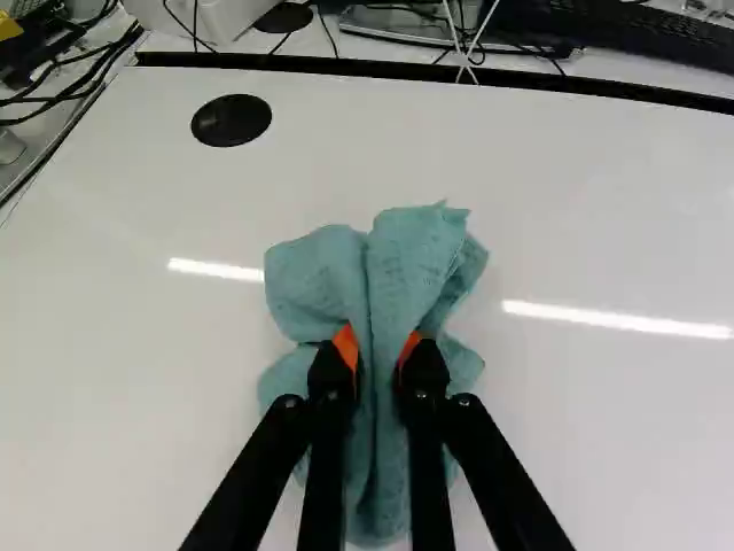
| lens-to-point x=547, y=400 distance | 190 mm |
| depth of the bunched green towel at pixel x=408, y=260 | 158 mm |
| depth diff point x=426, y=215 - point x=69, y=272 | -50 mm |
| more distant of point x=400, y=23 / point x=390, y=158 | point x=400, y=23 |
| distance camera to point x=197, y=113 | 305 mm |
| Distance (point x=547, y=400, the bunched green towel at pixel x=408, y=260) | 142 mm |
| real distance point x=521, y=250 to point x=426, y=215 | 119 mm |
